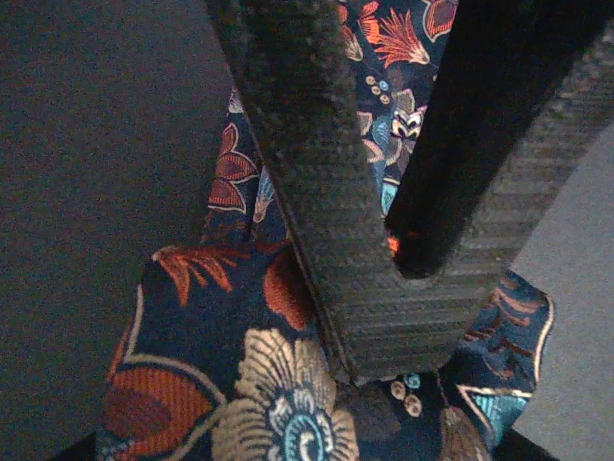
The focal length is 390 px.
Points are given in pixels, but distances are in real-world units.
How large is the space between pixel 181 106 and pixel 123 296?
6.2cm

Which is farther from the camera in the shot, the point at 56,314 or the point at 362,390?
the point at 56,314

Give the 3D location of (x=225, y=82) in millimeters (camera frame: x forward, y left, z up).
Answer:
(129, 27, 49)

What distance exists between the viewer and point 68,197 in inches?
4.45

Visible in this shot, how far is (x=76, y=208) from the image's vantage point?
11.2cm

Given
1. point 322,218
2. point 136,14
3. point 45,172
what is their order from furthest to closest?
point 136,14 → point 45,172 → point 322,218

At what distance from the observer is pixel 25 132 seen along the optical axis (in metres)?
0.119

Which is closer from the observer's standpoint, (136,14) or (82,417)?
(82,417)

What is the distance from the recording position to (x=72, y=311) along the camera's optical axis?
0.336 ft

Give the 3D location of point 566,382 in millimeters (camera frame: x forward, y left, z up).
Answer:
(102, -68, -40)

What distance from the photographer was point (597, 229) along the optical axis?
4.61 inches

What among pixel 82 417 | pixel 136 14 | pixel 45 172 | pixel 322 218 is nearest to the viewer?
pixel 322 218

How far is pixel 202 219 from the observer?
11.3 cm

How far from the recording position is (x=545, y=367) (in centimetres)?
10.3

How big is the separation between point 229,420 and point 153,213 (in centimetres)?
8.8

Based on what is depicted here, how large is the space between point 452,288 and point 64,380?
0.318 ft

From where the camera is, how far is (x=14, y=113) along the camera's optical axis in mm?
121

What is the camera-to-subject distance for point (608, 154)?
0.415 ft

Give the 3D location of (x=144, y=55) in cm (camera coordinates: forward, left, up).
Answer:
(13.1, 5.5, 5.9)

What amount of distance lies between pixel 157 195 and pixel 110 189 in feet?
0.046

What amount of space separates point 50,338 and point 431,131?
0.340 feet

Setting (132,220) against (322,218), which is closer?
(322,218)

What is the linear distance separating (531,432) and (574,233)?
5.8cm
